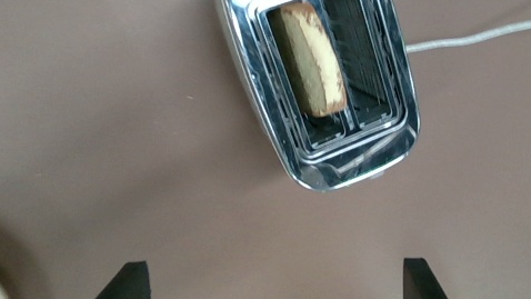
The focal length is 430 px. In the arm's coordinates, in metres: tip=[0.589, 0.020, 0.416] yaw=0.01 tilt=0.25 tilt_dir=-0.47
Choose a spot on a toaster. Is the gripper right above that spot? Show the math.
Toaster: at (249, 55)
Spot straight below the gripper: (223, 86)
Offset right in the image: about 0.018 m
Offset up in the image: about 0.057 m
Image right, in the arm's axes = (cos(yaw), sin(yaw)) = (cos(0.01), sin(0.01)) = (1.000, 0.010)
Image up, in the arm's axes = (-sin(yaw), cos(yaw)) = (-0.010, 1.000)
Move = offset right * image right + offset up * image up = 0.018 * (1.000, 0.010) + 0.057 * (-0.010, 1.000) = (0.017, 0.057) m
New position = tip + move = (0.589, 0.020) + (0.017, 0.057) = (0.606, 0.077) m
Distance to move = sqrt(0.017^2 + 0.057^2) = 0.059 m
Lined up (within 0.02 m)? 0.059 >= 0.02, so no
